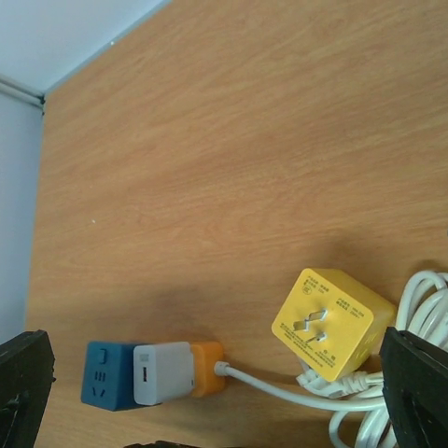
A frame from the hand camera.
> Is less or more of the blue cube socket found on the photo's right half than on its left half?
less
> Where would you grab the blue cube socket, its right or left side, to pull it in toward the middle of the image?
right
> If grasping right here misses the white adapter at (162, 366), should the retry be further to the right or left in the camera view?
left
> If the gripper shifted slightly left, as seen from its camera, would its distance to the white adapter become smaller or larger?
smaller
